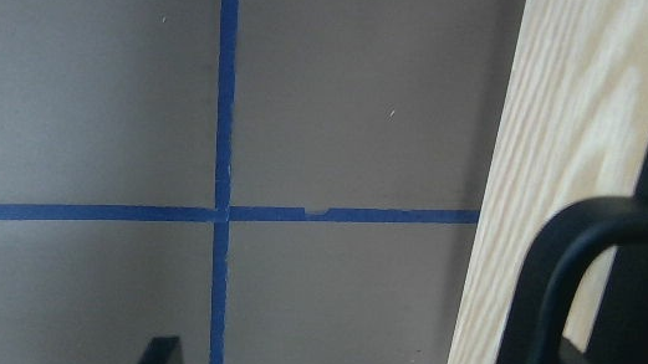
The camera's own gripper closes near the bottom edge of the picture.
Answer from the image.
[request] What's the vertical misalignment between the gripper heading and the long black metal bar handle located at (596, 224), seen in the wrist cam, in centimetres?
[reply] 4.0 centimetres up
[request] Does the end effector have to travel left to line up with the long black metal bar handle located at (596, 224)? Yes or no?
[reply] No
